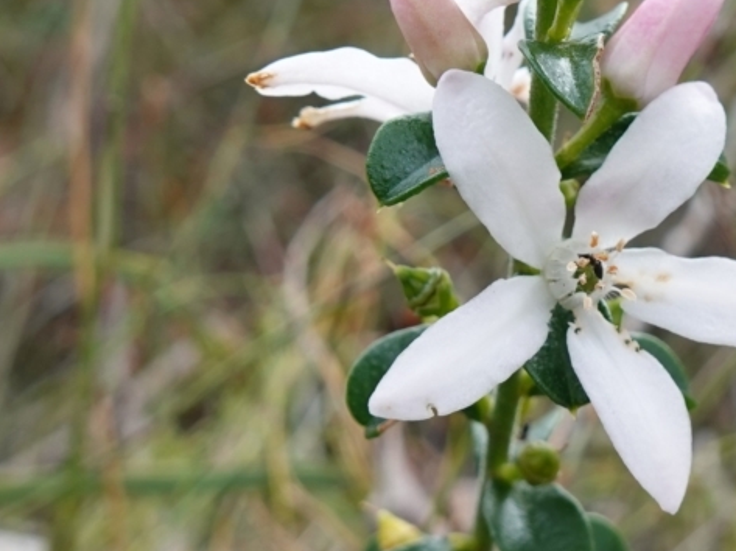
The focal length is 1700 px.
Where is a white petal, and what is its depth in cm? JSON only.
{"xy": [635, 407], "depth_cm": 11.9}
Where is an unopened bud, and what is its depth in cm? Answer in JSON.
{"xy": [665, 30], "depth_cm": 12.1}
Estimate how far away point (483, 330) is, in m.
0.12
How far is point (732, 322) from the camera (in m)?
0.12
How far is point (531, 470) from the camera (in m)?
0.13
